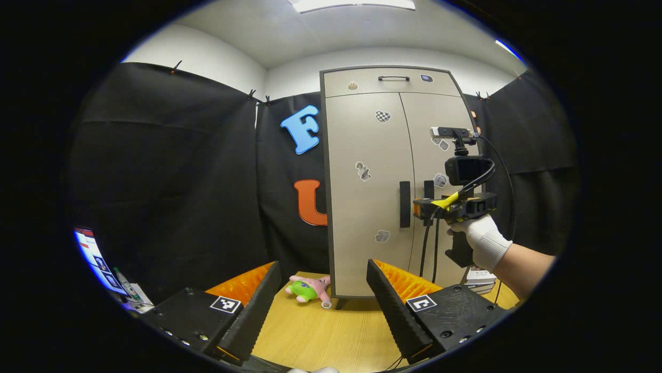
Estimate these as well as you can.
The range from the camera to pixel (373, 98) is 19 inches.
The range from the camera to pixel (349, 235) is 20 inches.
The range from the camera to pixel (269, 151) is 40 inches.
